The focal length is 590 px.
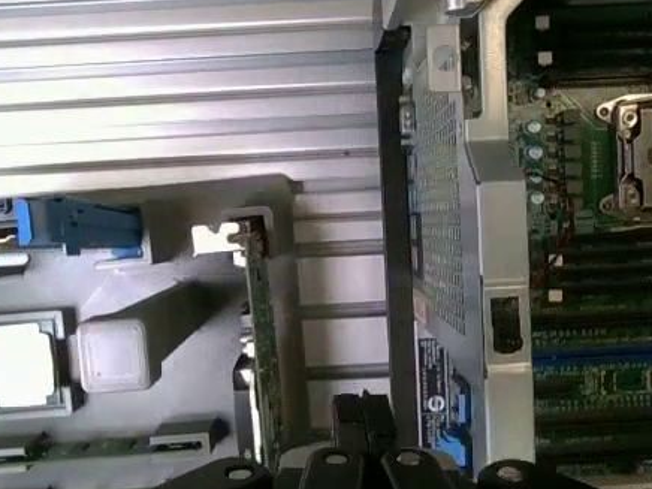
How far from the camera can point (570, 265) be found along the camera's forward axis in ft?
1.158

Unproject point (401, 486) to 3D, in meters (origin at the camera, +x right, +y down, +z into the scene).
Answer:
(0.013, 0.042, 0.101)

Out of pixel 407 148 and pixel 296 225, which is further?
pixel 296 225

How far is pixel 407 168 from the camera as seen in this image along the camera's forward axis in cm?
35.4

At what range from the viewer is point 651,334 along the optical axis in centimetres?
35.7

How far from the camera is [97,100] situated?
0.367 meters

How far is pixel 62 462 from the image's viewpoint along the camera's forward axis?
341mm

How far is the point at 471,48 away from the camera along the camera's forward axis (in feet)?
0.718

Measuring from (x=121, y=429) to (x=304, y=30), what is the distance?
27.4cm

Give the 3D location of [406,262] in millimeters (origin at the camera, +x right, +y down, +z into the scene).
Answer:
(48, 11, 356)

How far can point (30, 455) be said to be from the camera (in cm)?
34.6

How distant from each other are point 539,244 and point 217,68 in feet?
0.737

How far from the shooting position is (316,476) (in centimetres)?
10.3

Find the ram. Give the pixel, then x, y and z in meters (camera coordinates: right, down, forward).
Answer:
(77, 447), at (-0.151, 0.123, 0.351)

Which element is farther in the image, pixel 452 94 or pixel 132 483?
pixel 132 483

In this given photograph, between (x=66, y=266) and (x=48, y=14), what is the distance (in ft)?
0.525

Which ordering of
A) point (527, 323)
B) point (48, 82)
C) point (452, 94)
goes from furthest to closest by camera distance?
point (48, 82) → point (452, 94) → point (527, 323)

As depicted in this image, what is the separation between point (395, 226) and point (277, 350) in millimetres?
102
